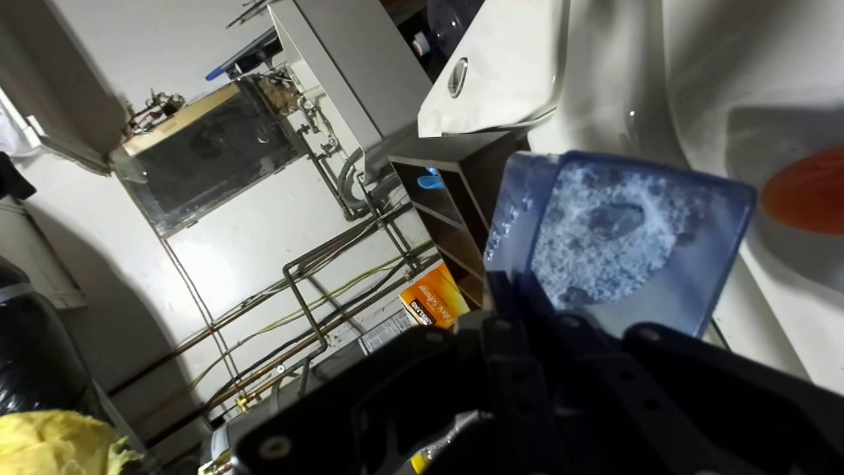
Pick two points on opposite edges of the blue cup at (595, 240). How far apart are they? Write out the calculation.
Actual size: about 8.3 cm
Edge pixels: (493, 217), (729, 272)
Size in pixels = sqrt((729 - 493)^2 + (272 - 217)^2) = 242 px
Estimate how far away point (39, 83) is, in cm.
268.3
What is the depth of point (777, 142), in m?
0.18
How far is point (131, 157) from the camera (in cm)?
278.5
